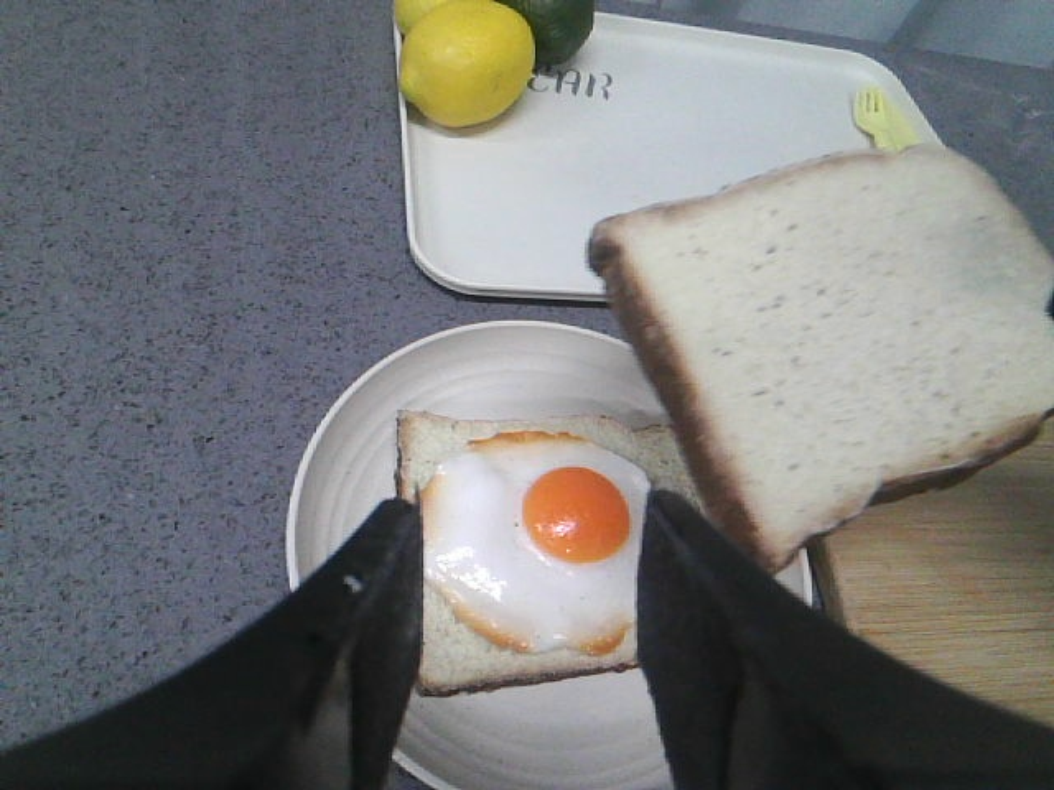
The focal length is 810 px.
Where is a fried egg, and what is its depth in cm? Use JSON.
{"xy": [532, 514], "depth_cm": 30.5}
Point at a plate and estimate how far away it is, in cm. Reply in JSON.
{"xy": [580, 733], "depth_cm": 28.6}
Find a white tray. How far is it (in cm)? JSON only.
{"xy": [682, 111], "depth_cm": 53.4}
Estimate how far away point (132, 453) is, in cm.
31.0
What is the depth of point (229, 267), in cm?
37.5
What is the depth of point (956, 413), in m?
0.206
